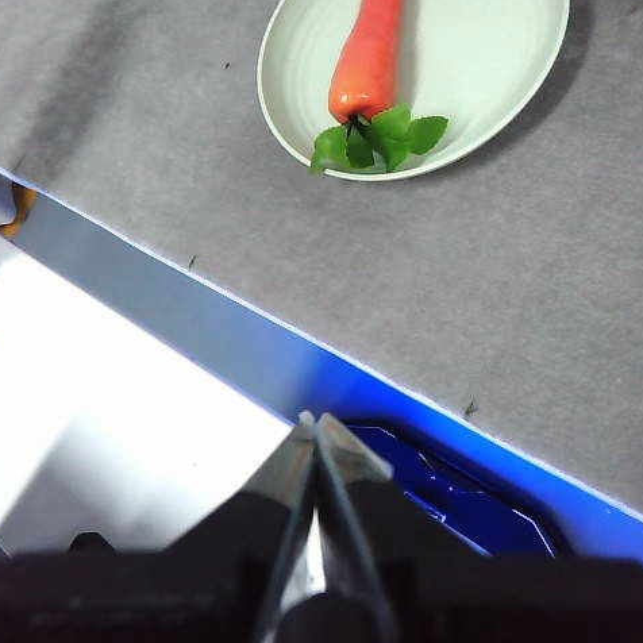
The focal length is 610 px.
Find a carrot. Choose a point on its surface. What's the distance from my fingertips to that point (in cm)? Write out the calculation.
Where the fingertips would meet: pixel (316, 434), depth ≈ 13.4 cm
Carrot: pixel (365, 76), depth ≈ 36.1 cm
Ahead = object depth − fingertip depth = 36.1 − 13.4 = 22.7 cm
Right of the fingertips ≈ 2.8 cm
Down from the fingertips ≈ -16.8 cm
Distance = √(ahead² + right² + down²) = √(22.7² + 2.8² + (-16.8)²) = 28.4 cm
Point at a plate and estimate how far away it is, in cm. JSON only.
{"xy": [476, 56], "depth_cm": 38.0}
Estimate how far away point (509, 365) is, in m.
0.326
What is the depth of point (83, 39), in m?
0.536
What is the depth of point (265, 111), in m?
0.400
